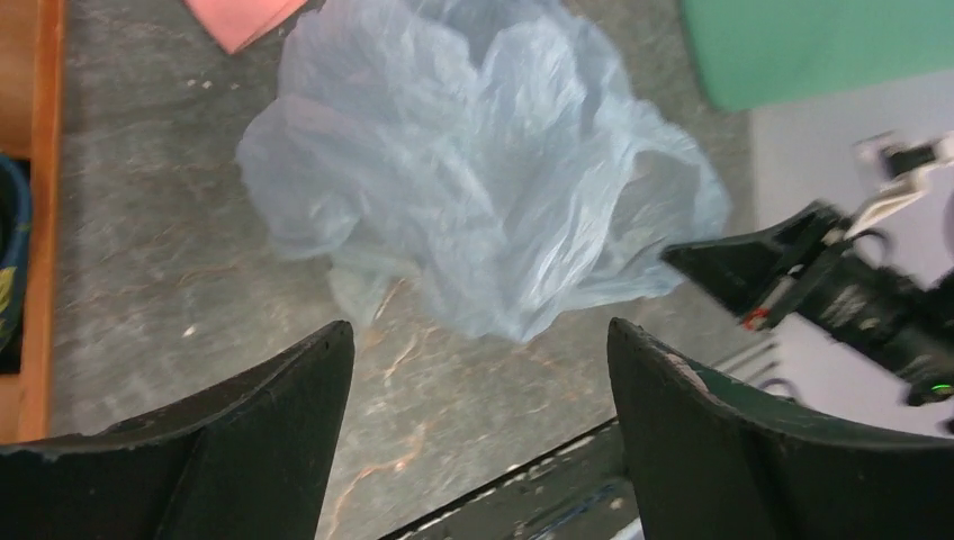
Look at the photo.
By how much, and which way, is the bag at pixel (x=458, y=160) off to the side of the gripper? Use a full sentence. The sideways correction needed to align the end effector with the bag is 0.4 in left.
Along the line the hand is pointing, how far ahead of the fingertips does the bag lie? Use a full sentence. Looking down the gripper's axis, the fingertips are behind the bag by 3.6 in.
